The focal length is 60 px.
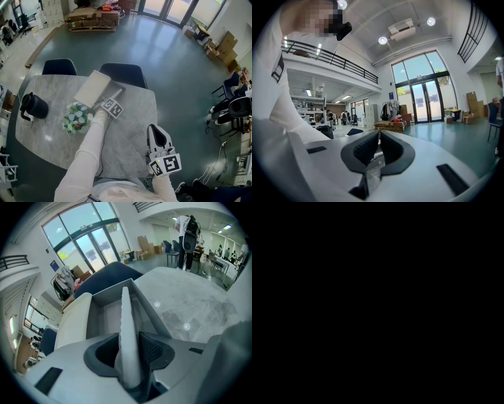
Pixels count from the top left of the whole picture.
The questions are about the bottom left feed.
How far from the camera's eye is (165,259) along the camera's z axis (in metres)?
2.222

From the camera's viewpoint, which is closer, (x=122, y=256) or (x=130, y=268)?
(x=130, y=268)

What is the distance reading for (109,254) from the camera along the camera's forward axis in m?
2.732

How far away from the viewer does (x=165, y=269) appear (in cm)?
24.7

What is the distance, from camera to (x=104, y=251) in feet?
8.169

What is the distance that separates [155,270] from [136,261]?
3.608m

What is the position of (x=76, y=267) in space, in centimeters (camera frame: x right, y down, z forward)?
(-247.9, -172.6, 208.1)

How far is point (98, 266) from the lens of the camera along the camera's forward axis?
279.7 centimetres

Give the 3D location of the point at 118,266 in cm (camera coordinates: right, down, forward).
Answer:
(-5.0, -19.6, 28.4)

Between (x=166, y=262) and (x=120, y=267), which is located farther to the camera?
(x=166, y=262)

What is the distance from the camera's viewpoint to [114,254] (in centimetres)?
286.2

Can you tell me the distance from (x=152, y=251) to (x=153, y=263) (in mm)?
2429

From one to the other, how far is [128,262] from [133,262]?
46.8cm

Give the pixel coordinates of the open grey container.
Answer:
[108, 298]

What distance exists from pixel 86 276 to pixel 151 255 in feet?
13.184

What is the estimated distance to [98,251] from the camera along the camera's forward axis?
2.352m

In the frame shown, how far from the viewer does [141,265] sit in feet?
7.775

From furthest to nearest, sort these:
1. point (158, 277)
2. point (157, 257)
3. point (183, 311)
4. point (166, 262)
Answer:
point (157, 257)
point (166, 262)
point (158, 277)
point (183, 311)

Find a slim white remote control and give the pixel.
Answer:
(128, 328)
